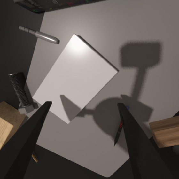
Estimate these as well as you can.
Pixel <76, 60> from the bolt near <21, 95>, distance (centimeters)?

12.9 cm.

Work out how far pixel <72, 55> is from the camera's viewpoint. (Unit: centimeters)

15.8 cm.

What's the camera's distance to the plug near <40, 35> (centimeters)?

16.4 cm.

